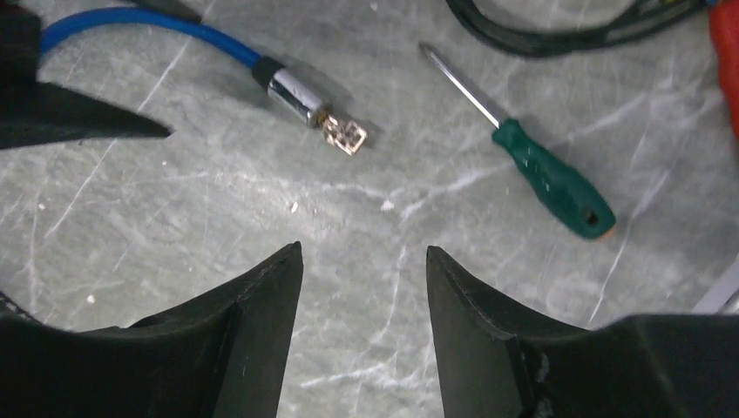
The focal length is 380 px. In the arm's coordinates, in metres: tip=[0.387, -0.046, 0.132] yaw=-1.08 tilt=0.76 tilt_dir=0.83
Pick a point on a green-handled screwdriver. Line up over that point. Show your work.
Green-handled screwdriver: at (568, 195)
Going straight down, the gripper lands at: (422, 206)
Offset right in the image ≈ 0.088 m
Offset up in the image ≈ 0.014 m
Image right, in the arm's axes = (cos(yaw), sin(yaw)) = (cos(-1.08), sin(-1.08)) = (0.471, -0.882)
Image up, in the arm's axes = (-sin(yaw), cos(yaw)) = (0.882, 0.471)
Move = offset right × image right + offset up × image up = 0.088 × (0.471, -0.882) + 0.014 × (0.882, 0.471) = (0.054, -0.071) m
New position = tip + move = (0.387, -0.046) + (0.054, -0.071) = (0.441, -0.117) m
Distance to move = √(0.054² + (-0.071)²) = 0.089 m
Lined up to begin with (within 0.02 m)? 0.089 ≥ 0.02, so no
